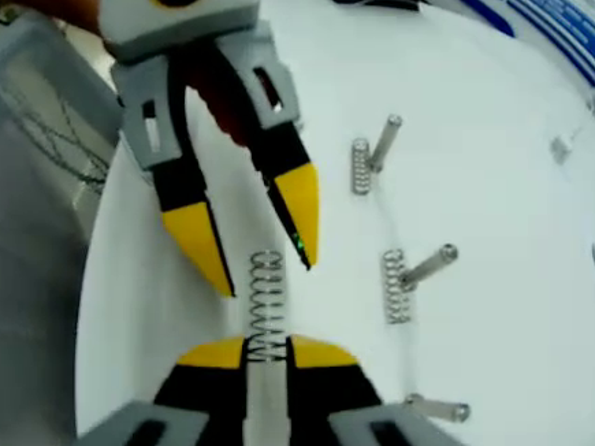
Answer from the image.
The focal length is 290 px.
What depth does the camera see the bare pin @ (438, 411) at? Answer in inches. Measured from the camera, the bare pin @ (438, 411) is 4.9 inches away.
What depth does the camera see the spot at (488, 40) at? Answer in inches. Measured from the camera, the spot at (488, 40) is 19.7 inches away.
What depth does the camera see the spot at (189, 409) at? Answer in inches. Measured from the camera, the spot at (189, 409) is 2.3 inches away.
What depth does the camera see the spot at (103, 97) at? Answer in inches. Measured from the camera, the spot at (103, 97) is 8.6 inches away.
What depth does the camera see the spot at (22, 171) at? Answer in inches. Measured from the camera, the spot at (22, 171) is 6.2 inches away.
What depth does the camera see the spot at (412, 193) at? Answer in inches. Measured from the camera, the spot at (412, 193) is 9.4 inches away.
